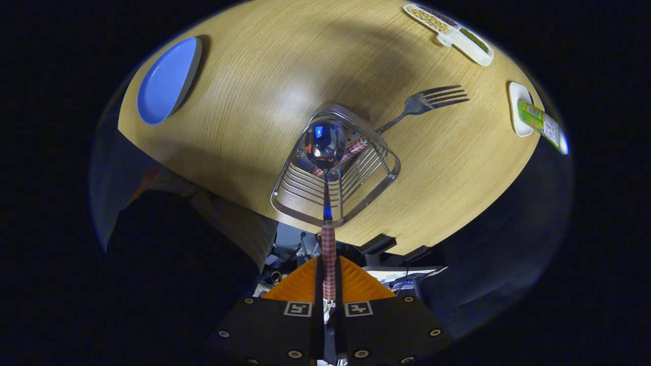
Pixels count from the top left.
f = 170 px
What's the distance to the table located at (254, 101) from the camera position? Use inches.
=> Roughly 6.3 inches.
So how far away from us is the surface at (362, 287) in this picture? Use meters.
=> Roughly 0.081 meters.
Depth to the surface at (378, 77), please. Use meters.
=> Roughly 0.137 meters.
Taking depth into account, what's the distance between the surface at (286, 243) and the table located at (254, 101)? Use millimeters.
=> Roughly 796 millimeters.
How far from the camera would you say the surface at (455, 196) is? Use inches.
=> Roughly 9.8 inches.
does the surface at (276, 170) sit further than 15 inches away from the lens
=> Nope.
